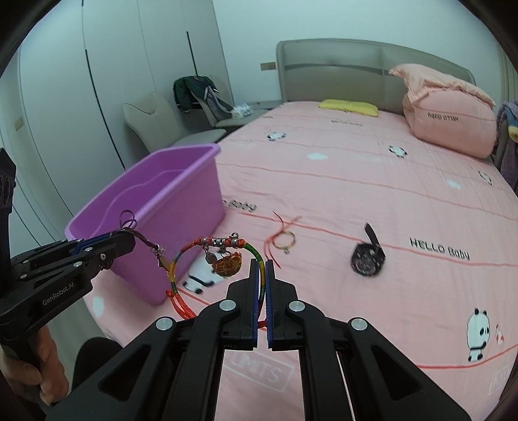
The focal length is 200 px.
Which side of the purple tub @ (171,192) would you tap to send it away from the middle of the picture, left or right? right
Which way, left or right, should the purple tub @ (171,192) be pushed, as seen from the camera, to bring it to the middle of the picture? right
